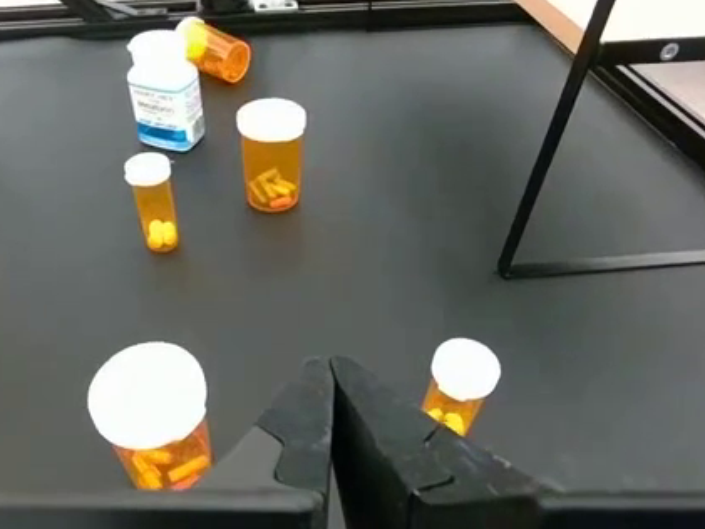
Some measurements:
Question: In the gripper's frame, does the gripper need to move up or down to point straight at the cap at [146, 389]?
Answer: For pointing at the cap at [146, 389], the required vertical shift in the gripper's own frame is down.

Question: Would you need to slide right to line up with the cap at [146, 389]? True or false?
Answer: False

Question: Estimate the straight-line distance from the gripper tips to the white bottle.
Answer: The gap from the gripper tips to the white bottle is around 35.4 cm.

